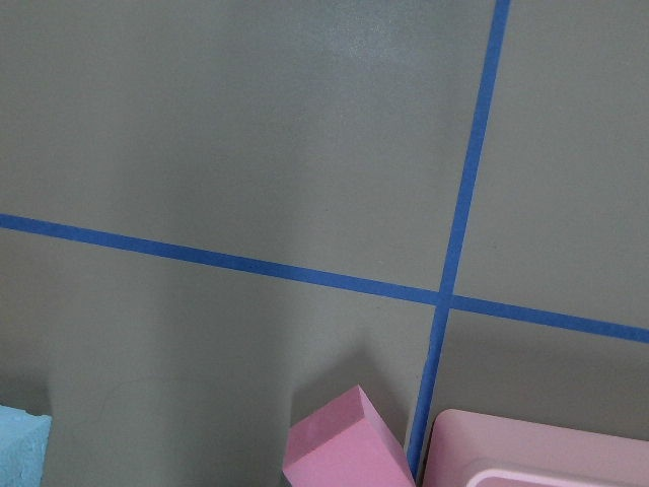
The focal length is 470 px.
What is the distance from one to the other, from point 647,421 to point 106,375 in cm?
39.5

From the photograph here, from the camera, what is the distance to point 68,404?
0.341m

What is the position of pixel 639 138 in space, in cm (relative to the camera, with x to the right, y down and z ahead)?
(22.2, -7.3, 32.9)

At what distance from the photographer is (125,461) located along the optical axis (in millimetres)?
343

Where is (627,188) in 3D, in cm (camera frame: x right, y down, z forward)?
(21.4, -3.8, 33.0)

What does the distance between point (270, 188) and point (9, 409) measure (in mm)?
246

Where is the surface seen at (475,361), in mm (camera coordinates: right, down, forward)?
(109, 87, 338)

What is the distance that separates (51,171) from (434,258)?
0.280 m

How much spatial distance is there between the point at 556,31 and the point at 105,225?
1.134ft

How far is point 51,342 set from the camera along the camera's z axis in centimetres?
33.9

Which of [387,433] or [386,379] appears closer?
[387,433]

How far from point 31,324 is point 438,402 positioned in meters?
0.300

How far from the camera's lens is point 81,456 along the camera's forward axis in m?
0.343

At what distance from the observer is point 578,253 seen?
1.093ft

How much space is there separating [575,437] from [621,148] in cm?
20.3

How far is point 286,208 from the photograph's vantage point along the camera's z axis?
13.11 inches

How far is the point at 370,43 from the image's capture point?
327mm

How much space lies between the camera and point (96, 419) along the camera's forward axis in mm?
341

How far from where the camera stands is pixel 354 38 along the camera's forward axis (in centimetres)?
32.7

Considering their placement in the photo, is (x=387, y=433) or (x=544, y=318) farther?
(x=544, y=318)
